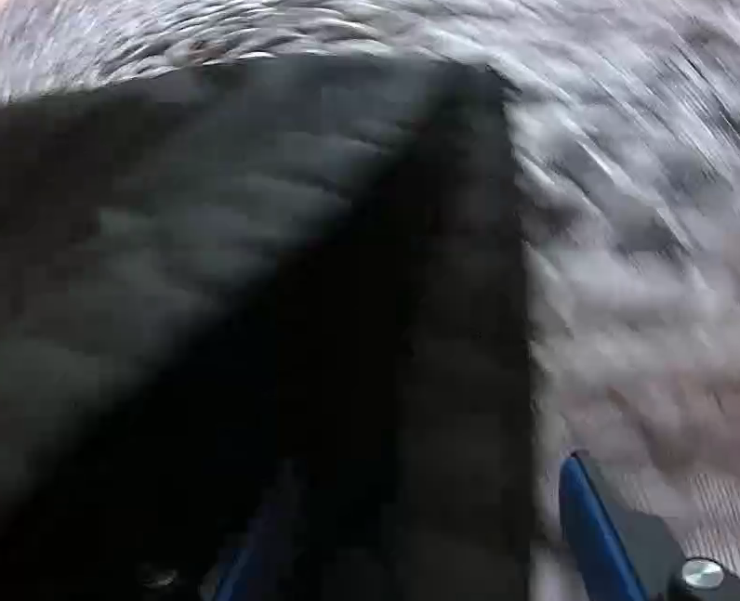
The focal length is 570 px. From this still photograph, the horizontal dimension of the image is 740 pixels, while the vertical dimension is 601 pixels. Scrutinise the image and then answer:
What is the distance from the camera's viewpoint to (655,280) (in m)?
0.151

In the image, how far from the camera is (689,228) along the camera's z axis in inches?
6.29

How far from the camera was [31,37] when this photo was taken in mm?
416

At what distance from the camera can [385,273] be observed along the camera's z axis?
0.471 feet

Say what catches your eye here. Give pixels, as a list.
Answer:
- pants (166, 293)

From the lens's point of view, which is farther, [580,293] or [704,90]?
[704,90]

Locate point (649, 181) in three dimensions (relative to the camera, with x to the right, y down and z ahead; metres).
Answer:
(0.093, -0.041, 0.172)

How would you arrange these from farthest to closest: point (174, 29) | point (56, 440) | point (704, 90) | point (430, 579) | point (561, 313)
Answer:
point (174, 29) → point (704, 90) → point (561, 313) → point (430, 579) → point (56, 440)

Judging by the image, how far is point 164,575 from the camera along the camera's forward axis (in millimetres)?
77

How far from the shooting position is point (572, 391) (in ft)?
0.455

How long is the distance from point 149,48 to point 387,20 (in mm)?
156

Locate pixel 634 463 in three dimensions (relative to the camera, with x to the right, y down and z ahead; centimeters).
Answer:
(6.5, 4.0, 12.6)

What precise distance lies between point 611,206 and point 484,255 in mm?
48

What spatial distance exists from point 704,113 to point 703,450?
5.41 inches

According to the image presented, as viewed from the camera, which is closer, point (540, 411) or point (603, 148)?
point (540, 411)

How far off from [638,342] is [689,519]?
0.166 ft

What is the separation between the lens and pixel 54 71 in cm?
33.9

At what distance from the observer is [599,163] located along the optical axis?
18.0 cm
